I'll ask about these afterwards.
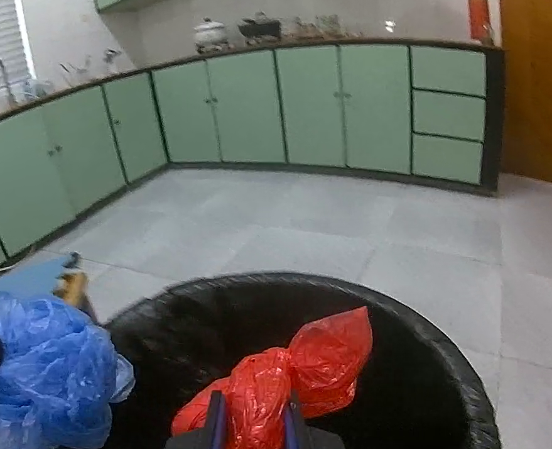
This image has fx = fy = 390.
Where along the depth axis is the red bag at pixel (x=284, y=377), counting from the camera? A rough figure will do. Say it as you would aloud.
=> twelve centimetres
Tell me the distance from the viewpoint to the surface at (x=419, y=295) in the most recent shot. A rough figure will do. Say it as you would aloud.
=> one hundred seventeen centimetres
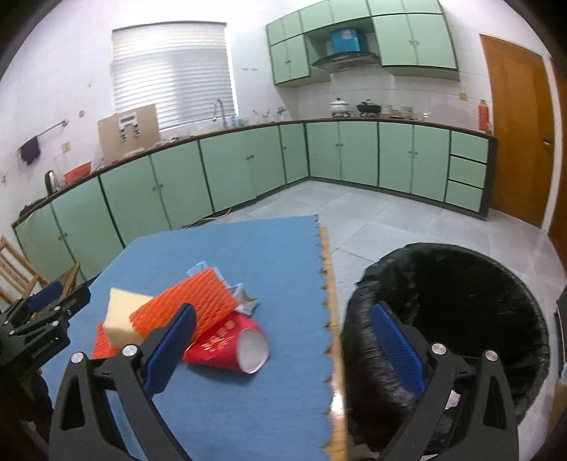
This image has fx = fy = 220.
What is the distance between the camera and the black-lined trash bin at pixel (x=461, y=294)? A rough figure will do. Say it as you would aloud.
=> thirty-one centimetres
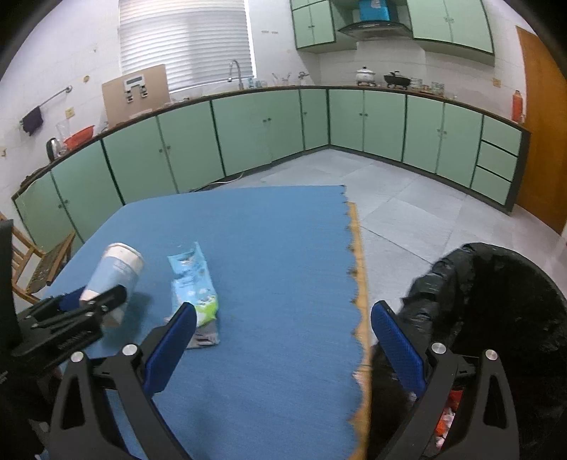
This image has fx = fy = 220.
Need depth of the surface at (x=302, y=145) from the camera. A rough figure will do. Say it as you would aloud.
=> two hundred sixteen centimetres
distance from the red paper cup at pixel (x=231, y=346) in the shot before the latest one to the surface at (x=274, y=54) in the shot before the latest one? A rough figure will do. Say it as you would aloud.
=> three hundred thirty-five centimetres
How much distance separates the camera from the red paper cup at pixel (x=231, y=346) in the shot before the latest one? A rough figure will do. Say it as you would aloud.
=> nineteen centimetres
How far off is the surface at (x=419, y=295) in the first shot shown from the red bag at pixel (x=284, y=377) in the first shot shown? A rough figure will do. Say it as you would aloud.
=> one hundred sixteen centimetres
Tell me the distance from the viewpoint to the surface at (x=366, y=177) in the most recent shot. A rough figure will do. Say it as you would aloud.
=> one hundred sixty-eight centimetres
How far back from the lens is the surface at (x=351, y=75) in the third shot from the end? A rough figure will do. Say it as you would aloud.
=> one hundred ninety centimetres
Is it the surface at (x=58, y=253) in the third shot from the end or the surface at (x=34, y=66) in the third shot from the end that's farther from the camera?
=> the surface at (x=34, y=66) in the third shot from the end
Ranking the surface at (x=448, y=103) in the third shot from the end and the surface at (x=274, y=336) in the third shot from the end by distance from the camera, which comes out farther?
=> the surface at (x=448, y=103) in the third shot from the end
